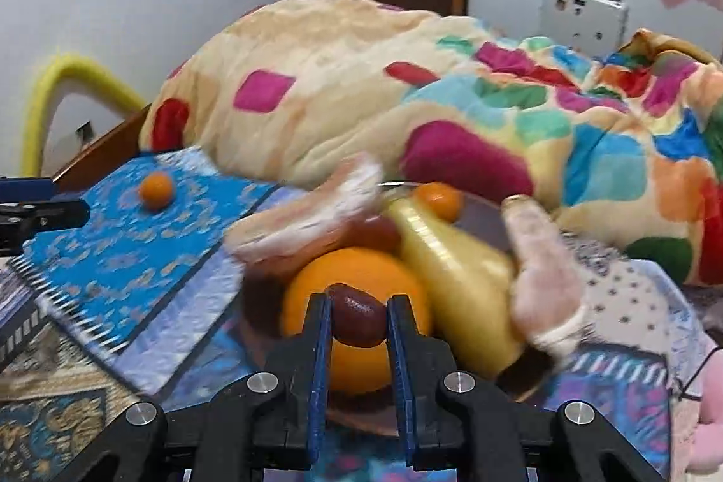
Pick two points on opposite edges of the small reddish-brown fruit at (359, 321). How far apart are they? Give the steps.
Real span: about 1.8 cm
Edge pixels: (354, 288), (363, 348)
Span in the image = sqrt((363 - 354)^2 + (348 - 288)^2) = 61 px
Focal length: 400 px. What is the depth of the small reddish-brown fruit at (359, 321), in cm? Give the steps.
Depth = focal length * real span / span in the image = 400 * 1.8 / 61 = 11.8 cm
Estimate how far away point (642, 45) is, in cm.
73.7
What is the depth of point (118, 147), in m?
0.651
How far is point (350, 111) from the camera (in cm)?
52.3
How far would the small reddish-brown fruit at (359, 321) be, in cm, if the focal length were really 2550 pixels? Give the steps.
Depth = focal length * real span / span in the image = 2550 * 1.8 / 61 = 75.2 cm
